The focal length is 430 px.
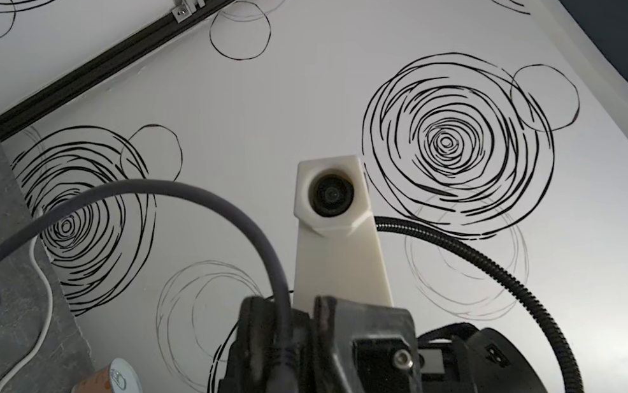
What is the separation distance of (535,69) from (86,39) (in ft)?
2.631

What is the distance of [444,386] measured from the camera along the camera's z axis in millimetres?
166

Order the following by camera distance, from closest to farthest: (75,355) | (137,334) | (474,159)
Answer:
(75,355) → (137,334) → (474,159)

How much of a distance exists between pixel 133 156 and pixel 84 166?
93mm

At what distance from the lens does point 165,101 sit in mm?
777

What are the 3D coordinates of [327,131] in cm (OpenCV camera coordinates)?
(2.2, -11.1, 77.0)

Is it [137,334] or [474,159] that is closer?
[137,334]

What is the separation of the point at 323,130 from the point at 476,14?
0.355 meters

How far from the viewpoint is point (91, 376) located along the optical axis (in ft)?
1.873

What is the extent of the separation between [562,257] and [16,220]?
87.2 cm

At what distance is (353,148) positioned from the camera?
2.510 ft

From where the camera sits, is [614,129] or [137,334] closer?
[137,334]

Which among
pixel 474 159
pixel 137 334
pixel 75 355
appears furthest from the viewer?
pixel 474 159

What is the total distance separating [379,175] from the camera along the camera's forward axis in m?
0.756

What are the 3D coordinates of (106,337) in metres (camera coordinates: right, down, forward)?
(-0.353, 0.220, 0.706)

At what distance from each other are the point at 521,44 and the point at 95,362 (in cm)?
91.2

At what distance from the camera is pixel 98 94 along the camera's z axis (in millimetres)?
779

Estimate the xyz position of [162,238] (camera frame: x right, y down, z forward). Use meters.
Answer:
(-0.269, 0.068, 0.735)

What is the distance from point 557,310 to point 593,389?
114 millimetres

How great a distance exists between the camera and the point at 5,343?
1.621 feet

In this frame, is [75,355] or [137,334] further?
[137,334]

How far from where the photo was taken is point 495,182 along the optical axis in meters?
0.756

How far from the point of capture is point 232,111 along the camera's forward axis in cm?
77.5
